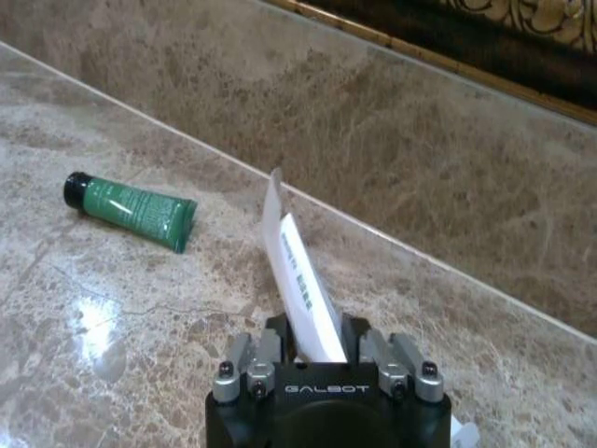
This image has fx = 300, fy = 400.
Query: Locate the green tube with one point.
Result: column 131, row 207
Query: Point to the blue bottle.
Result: not found
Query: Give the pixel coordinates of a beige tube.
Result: not found
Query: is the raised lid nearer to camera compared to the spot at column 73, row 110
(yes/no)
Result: not in view
Query: What's the distance to the spot at column 226, row 291 from the camera position? No need to be exact. Say it as you would aloud.
Result: twenty-four centimetres
